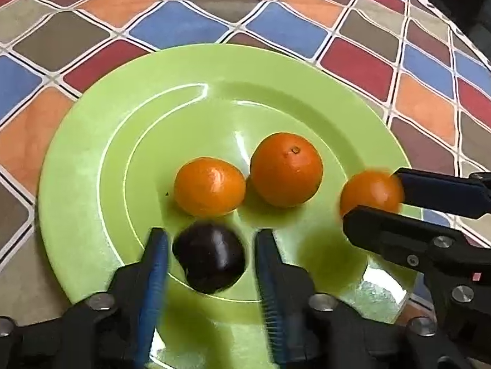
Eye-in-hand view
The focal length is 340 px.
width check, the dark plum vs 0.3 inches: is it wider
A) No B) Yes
B
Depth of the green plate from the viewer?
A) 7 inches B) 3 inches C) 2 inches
A
